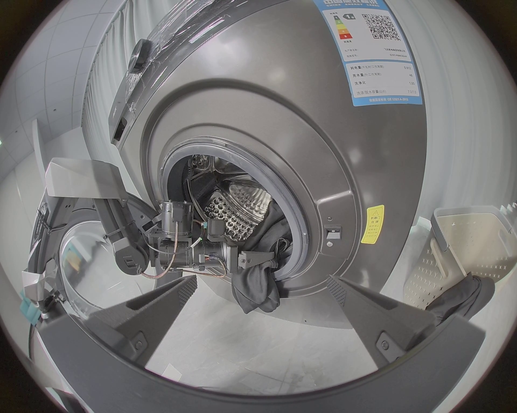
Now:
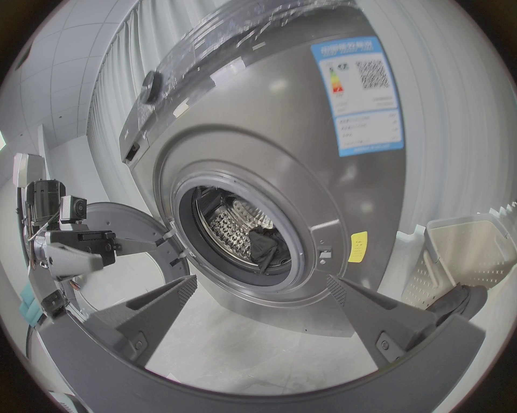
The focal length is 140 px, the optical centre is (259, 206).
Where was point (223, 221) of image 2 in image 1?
[218, 206]
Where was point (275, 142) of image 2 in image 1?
[275, 92]
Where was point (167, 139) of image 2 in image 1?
[154, 107]
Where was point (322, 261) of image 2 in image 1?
[329, 243]
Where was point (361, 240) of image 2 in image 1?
[377, 216]
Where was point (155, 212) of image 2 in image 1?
[144, 193]
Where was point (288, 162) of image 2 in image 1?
[291, 119]
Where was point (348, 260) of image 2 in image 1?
[361, 240]
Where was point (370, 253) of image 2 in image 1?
[385, 233]
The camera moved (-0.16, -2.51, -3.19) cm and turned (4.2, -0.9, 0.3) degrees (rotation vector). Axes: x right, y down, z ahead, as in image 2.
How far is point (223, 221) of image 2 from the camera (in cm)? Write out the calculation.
Same point in image 1: (218, 206)
Lens distortion: small
Corrected for the turn = (218, 206) rotated by (-4.2, 0.9, -0.3) degrees = (220, 216)
Parallax in y = 216 - 221 = -5 px, too small to triangulate
Estimated depth ≈ 62.9 cm
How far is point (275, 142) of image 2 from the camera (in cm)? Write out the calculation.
Same point in image 1: (275, 92)
Lens distortion: too large to triangulate
Estimated depth ≈ 14.3 cm
